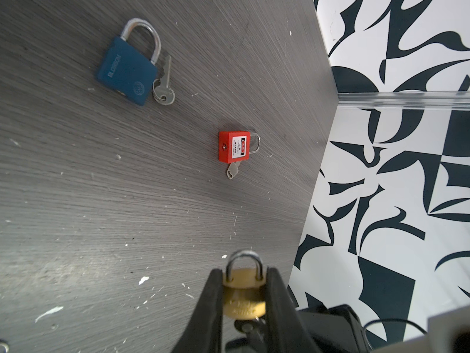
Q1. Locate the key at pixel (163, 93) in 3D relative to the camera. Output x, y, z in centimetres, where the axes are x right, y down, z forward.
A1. -7.7, -6.9, 19.3

